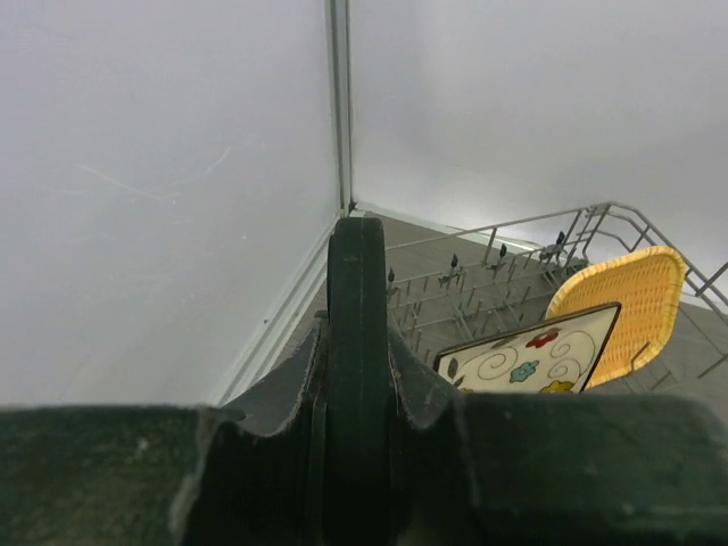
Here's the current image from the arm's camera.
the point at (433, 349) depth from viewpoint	684 mm
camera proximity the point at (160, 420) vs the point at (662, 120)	the point at (160, 420)
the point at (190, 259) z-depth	536 mm
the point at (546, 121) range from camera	670 mm
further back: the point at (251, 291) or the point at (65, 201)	the point at (251, 291)
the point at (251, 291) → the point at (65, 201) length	364 mm
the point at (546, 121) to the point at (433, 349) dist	385 mm
